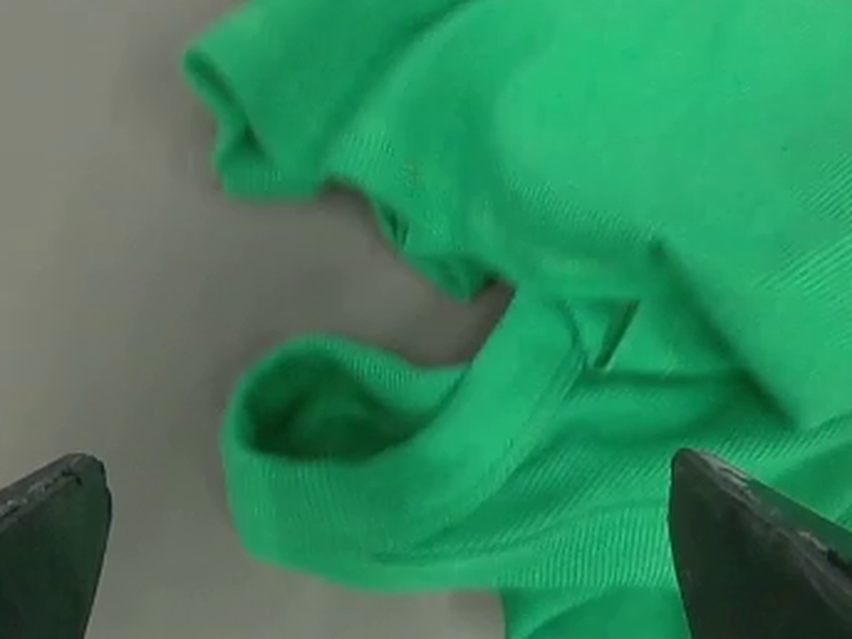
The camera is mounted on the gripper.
**Question:** How far must the arm move sideways so the gripper is aligned with the green fabric located at column 764, row 182? Roughly is fine.
**Answer:** Should be 8 centimeters to the right.

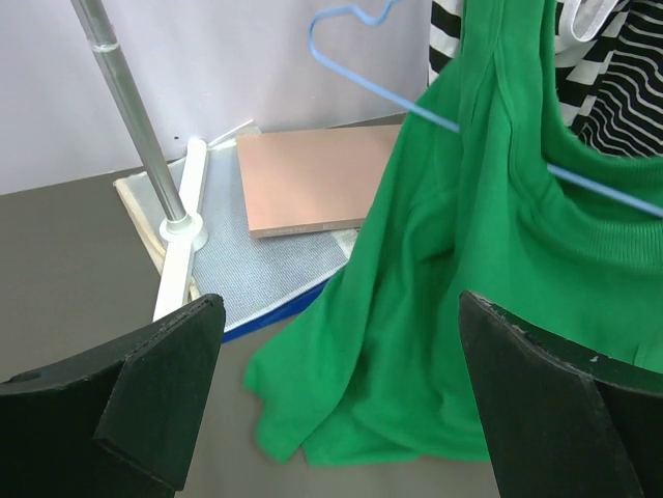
**Question:** How far must the arm move sideways so the gripper is aligned with the smooth tan board located at column 307, row 181? Roughly is fine.
**Answer:** Should be 5 centimeters to the left.

